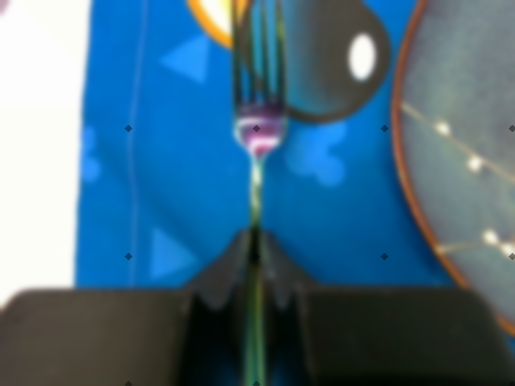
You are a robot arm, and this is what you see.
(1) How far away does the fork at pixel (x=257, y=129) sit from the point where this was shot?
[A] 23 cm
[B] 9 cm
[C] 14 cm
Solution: C
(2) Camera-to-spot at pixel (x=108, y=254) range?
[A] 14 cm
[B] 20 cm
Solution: B
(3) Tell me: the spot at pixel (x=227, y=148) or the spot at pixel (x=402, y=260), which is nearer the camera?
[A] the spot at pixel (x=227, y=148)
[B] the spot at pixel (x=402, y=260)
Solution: B
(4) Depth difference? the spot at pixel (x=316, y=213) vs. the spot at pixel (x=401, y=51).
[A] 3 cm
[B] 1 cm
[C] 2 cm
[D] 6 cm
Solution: A
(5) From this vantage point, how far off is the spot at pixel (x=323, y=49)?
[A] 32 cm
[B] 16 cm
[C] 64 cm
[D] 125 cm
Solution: B
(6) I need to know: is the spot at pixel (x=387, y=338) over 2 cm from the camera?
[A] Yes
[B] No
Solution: A
